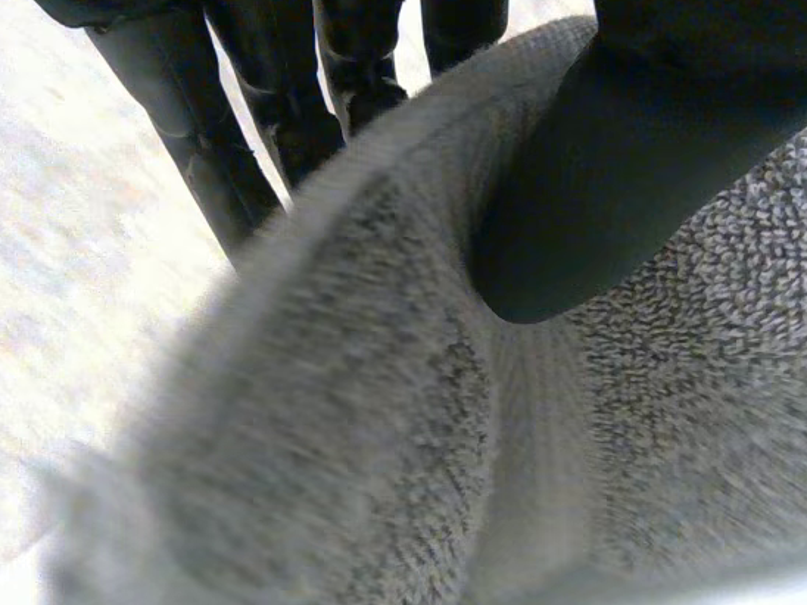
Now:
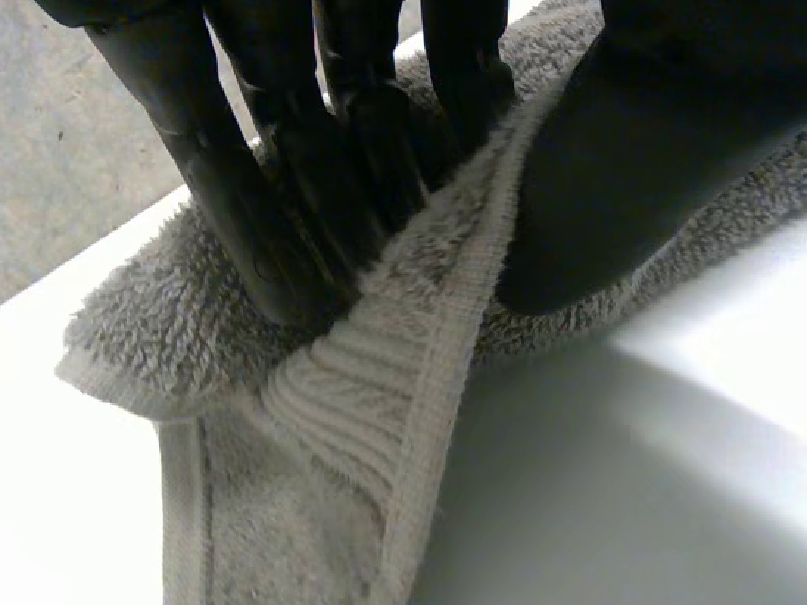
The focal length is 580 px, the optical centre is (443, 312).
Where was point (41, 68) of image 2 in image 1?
[134, 270]
